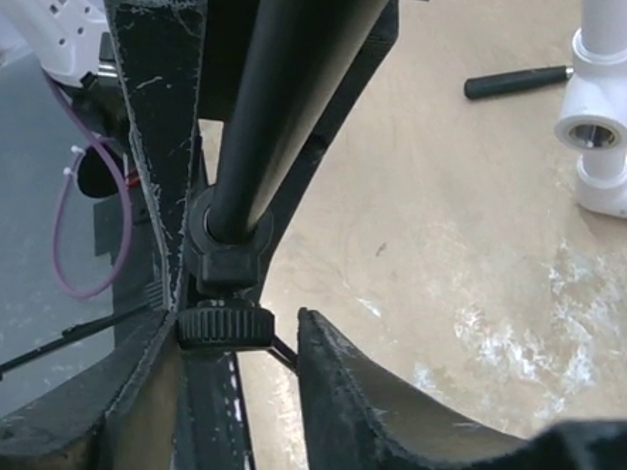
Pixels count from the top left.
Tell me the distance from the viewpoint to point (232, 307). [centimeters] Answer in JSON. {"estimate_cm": 13.2}
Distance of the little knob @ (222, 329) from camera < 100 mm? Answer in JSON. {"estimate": false}
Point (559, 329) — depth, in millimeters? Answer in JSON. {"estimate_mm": 450}
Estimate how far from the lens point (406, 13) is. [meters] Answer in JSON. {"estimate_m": 0.628}
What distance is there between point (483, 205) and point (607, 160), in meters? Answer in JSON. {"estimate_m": 0.111}
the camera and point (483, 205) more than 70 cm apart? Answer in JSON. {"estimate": false}
